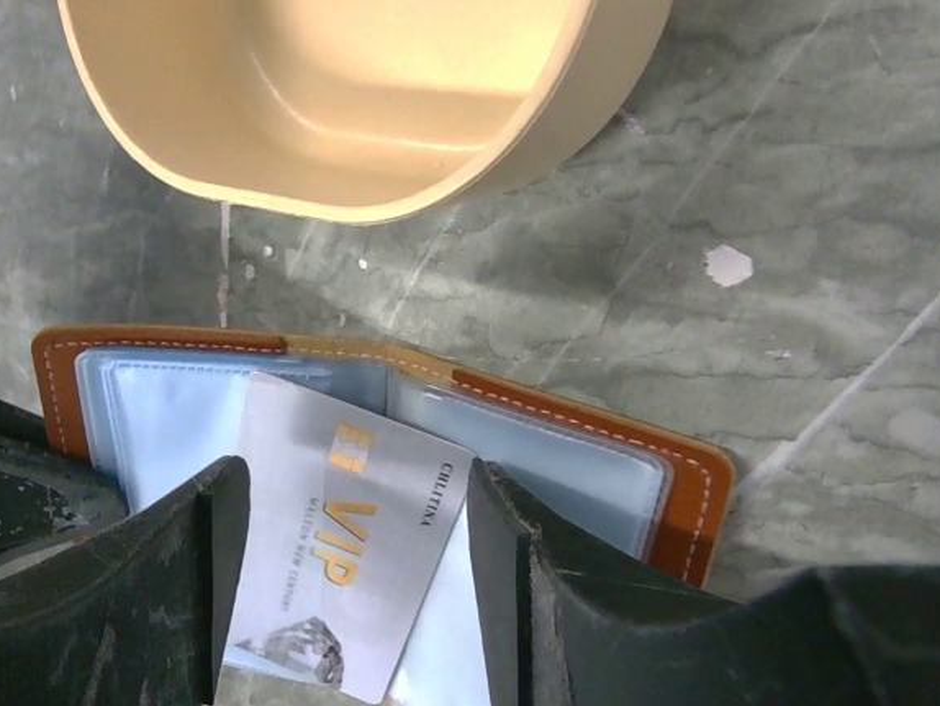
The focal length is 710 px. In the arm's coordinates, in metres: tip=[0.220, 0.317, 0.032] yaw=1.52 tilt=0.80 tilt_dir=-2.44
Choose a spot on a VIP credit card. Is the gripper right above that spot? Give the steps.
VIP credit card: at (359, 482)
Going straight down, the gripper lands at: (386, 461)
Gap right in the picture: about -0.007 m
Gap up in the picture: about -0.006 m
Picture right, in the arm's axes = (cos(yaw), sin(yaw)) = (cos(1.52), sin(1.52)) = (0.051, 0.999)
Picture up, in the arm's axes = (-sin(yaw), cos(yaw)) = (-0.999, 0.051)
Move = gap right * picture right + gap up * picture up = -0.007 * (0.051, 0.999) + (-0.006) * (-0.999, 0.051) = (0.006, -0.007) m
Goal = tip + move = (0.220, 0.317) + (0.006, -0.007) = (0.226, 0.310) m
Length of the move = sqrt(0.006^2 + (-0.007)^2) = 0.009 m
Lined up (within 0.02 m)? 0.009 < 0.02, so yes
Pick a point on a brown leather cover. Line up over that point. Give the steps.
Brown leather cover: at (701, 470)
Going straight down, the gripper lands at: (386, 461)
Gap right in the picture: about 0.063 m
Gap up in the picture: about 0.010 m
Picture right, in the arm's axes = (cos(yaw), sin(yaw)) = (cos(1.52), sin(1.52)) = (0.051, 0.999)
Picture up, in the arm's axes = (-sin(yaw), cos(yaw)) = (-0.999, 0.051)
Move = gap right * picture right + gap up * picture up = 0.063 * (0.051, 0.999) + 0.010 * (-0.999, 0.051) = (-0.007, 0.063) m
Goal = tip + move = (0.220, 0.317) + (-0.007, 0.063) = (0.213, 0.380) m
Length of the move = sqrt((-0.007)^2 + 0.063^2) = 0.063 m
Lined up before moving (within 0.02 m)? 0.063 >= 0.02, so no
